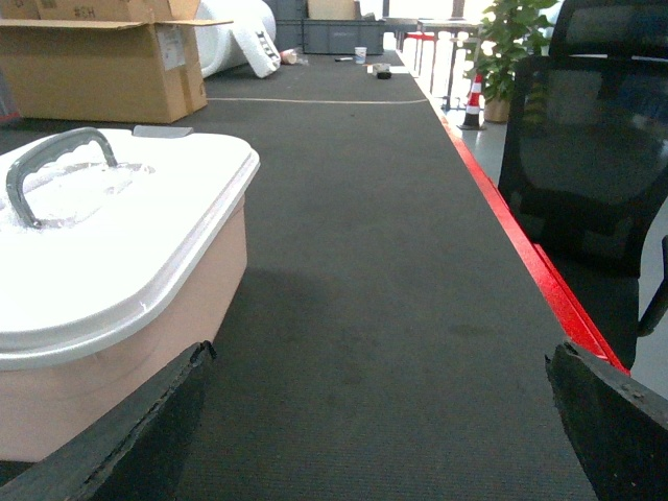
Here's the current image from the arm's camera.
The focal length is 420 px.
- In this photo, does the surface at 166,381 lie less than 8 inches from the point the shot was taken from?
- yes
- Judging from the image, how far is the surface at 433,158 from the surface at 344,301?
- distance from the surface at 433,158 to the surface at 344,301 is roughly 22.2 inches
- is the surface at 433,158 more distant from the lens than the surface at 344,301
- yes
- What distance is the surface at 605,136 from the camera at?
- Seen from the camera, the surface at 605,136 lies at a depth of 44.1 inches.
